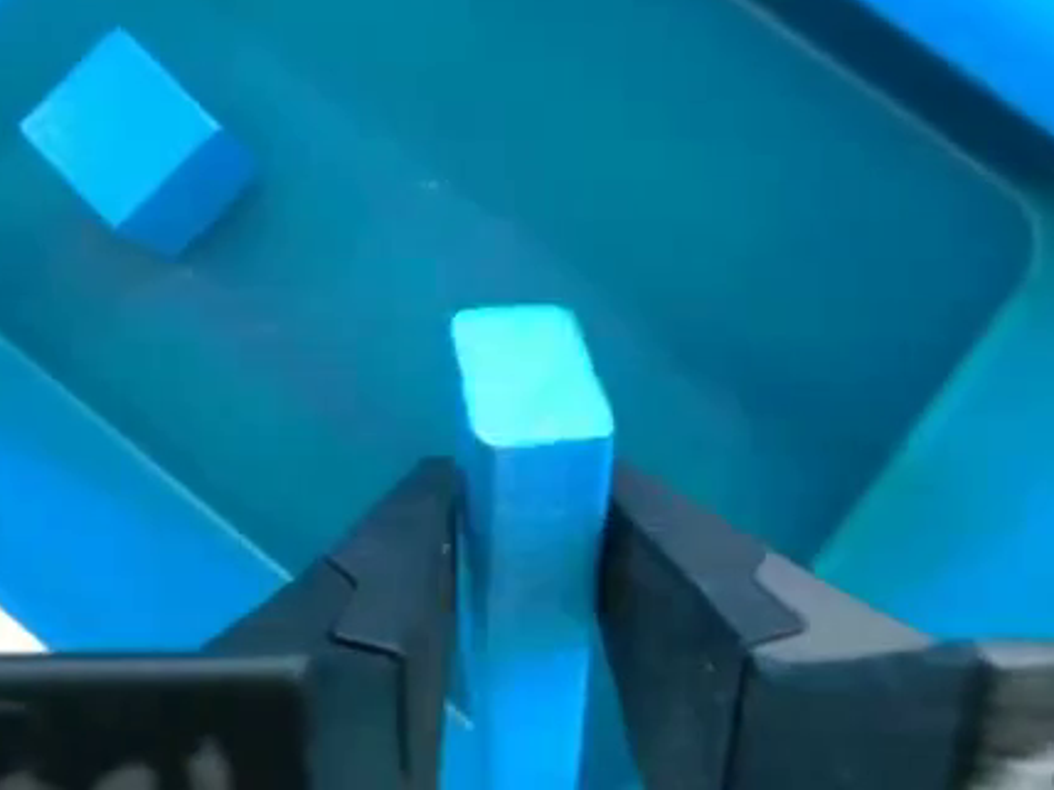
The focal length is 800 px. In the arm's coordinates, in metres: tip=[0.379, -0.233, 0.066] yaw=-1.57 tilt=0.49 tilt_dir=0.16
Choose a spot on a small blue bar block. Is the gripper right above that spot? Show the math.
Small blue bar block: pixel (528, 434)
Going straight down, the gripper lands at: (525, 486)
Error right in the image ≈ 0.000 m
Error up in the image ≈ 0.007 m
Image right, in the arm's axes = (cos(yaw), sin(yaw)) = (cos(-1.57), sin(-1.57)) = (0.001, -1.000)
Image up, in the arm's axes = (-sin(yaw), cos(yaw)) = (1.000, 0.001)
Move = error right × image right + error up × image up = 0.000 × (0.001, -1.000) + 0.007 × (1.000, 0.001) = (0.007, 0.000) m
Target = tip + move = (0.379, -0.233) + (0.007, 0.000) = (0.386, -0.233) m
Length of the move = √(0.007² + 0.000²) = 0.007 m
Lined up (within 0.02 m)? 0.007 < 0.02, so yes
